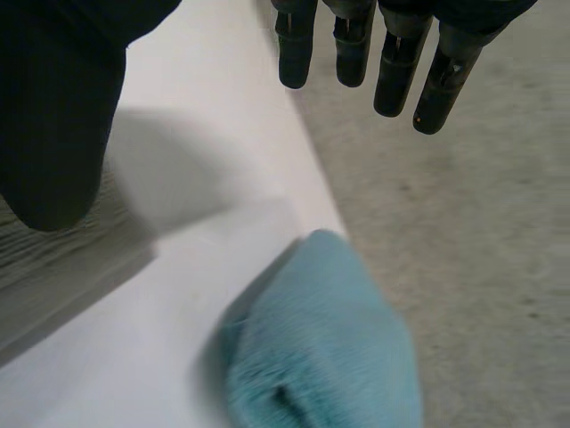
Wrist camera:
Prompt: Point (143, 218) is how far from the camera? No need to be exact.
Response: around 19 centimetres

Prompt: Point (329, 52) is how far from the camera? No need to be exact.
Response: around 50 centimetres

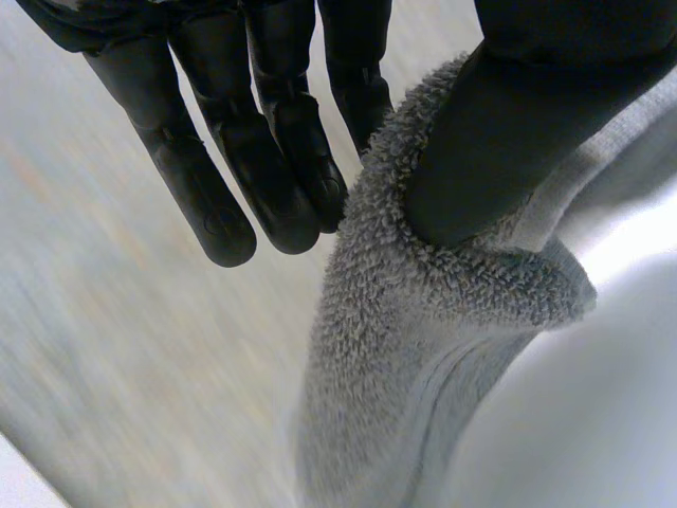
Prompt: Point (132, 326) is how far from the camera? No need to be exact.
Response: around 57 centimetres

Prompt: Point (326, 239) is how far from the camera? No need to be exact.
Response: around 62 centimetres

